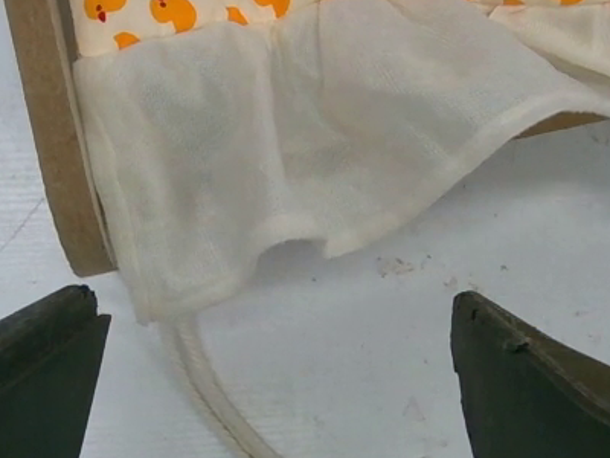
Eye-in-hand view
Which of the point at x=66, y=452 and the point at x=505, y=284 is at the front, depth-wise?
The point at x=66, y=452.
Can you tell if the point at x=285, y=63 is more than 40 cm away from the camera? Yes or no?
No.
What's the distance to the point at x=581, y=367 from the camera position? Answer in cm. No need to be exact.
Approx. 10 cm.
